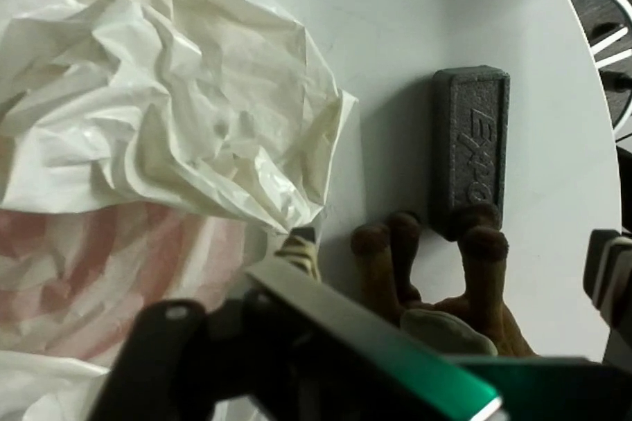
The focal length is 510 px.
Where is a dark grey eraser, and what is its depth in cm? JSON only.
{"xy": [474, 138], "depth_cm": 36.6}
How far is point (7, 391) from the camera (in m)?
0.301
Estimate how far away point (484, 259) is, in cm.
33.5
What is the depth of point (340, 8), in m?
0.341
